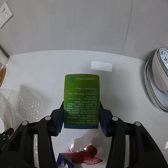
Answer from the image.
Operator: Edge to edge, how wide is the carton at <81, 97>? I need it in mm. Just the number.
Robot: 45
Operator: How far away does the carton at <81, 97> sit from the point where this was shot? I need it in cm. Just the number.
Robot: 9.7
